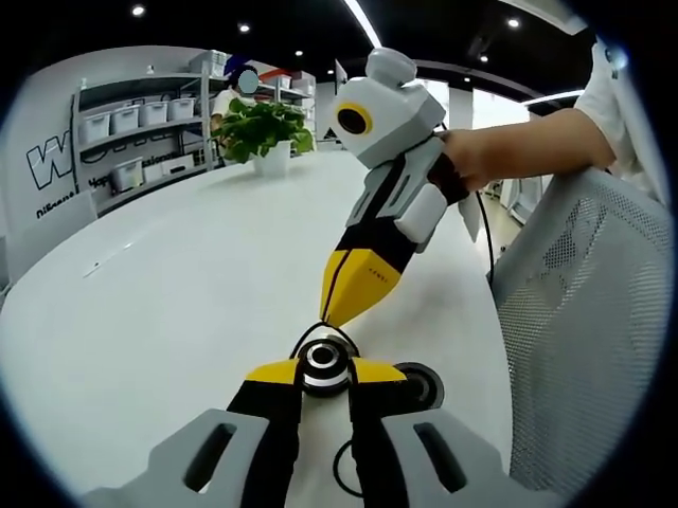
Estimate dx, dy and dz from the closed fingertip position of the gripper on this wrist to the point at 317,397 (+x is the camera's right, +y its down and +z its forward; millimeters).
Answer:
(-13, 29, 5)

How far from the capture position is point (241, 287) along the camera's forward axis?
0.706 ft

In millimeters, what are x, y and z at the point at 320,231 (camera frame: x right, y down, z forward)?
(-19, -38, 330)

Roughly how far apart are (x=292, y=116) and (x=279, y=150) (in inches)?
5.19

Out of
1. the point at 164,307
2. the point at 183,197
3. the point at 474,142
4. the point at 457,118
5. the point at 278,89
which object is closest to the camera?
the point at 474,142

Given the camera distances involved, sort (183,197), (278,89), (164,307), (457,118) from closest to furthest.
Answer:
1. (164,307)
2. (183,197)
3. (278,89)
4. (457,118)

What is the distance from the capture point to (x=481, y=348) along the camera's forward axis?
143 millimetres

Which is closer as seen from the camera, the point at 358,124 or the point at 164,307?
the point at 358,124

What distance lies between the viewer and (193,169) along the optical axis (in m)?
1.96

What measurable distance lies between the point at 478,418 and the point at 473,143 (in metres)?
0.21

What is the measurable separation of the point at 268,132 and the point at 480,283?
0.72 meters

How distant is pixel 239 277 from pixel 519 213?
4219 millimetres

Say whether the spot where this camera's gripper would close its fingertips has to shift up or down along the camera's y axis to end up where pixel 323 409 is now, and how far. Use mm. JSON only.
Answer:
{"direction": "down", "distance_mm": 33}

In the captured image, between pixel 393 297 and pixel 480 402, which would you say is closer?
pixel 480 402

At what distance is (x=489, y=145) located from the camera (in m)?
0.14

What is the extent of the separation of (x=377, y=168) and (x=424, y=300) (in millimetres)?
128

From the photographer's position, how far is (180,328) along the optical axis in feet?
0.52

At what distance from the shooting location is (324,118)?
4.79 metres

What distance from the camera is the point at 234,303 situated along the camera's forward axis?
0.19 metres

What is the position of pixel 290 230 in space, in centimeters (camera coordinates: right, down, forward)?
(-6.4, -4.1, 33.3)

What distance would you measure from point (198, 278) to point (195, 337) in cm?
9.1

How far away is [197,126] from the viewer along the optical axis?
2.03m

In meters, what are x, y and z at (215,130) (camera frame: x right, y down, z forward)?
(-0.411, -0.443, 0.615)

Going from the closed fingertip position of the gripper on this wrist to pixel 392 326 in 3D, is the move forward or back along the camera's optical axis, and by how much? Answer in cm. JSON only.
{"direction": "forward", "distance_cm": 5.7}

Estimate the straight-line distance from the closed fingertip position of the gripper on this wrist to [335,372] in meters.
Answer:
0.009

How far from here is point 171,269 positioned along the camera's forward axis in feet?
0.79
